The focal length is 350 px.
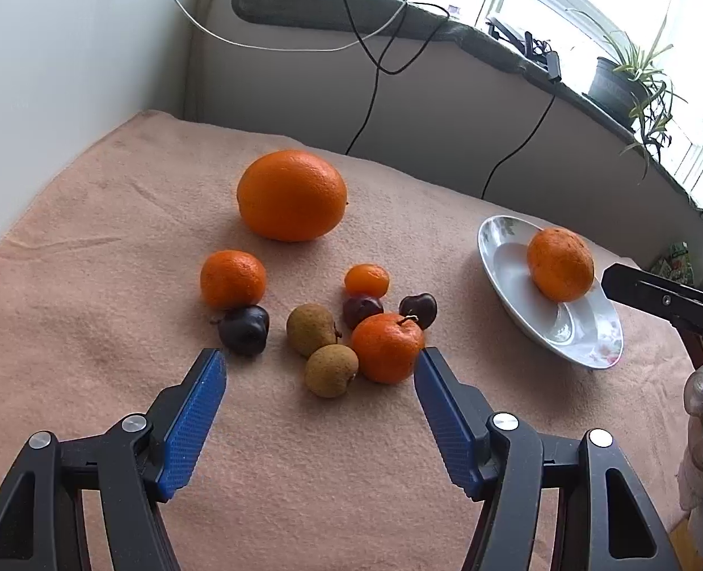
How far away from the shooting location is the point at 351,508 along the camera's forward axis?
5.38 inches

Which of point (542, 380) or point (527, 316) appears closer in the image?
point (542, 380)

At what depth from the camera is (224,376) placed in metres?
0.116

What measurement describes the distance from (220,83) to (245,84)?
0.128ft

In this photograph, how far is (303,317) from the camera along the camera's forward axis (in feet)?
0.589

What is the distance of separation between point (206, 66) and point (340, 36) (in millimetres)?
197

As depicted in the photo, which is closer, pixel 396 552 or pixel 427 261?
pixel 396 552

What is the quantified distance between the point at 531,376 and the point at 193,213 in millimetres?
278

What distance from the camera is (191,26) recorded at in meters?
0.346

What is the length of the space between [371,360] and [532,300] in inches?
7.70

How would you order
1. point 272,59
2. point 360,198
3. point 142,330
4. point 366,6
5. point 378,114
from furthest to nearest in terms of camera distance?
1. point 378,114
2. point 272,59
3. point 366,6
4. point 360,198
5. point 142,330

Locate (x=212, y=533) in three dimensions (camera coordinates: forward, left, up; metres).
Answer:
(0.109, 0.054, -0.105)

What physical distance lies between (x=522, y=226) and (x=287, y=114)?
0.352m

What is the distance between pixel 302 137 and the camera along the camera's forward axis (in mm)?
479

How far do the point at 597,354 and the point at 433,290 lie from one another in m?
0.160

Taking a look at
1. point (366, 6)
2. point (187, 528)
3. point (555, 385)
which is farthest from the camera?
point (366, 6)

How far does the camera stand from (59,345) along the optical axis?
13.2 cm

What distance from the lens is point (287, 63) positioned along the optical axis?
15.81 inches

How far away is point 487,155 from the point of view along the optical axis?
0.501 m

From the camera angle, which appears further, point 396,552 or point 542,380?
point 542,380

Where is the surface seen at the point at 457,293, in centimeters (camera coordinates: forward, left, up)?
(26.8, -8.4, -0.7)

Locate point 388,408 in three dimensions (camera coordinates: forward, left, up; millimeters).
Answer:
(181, -21, -67)

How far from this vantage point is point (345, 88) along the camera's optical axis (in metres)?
0.428
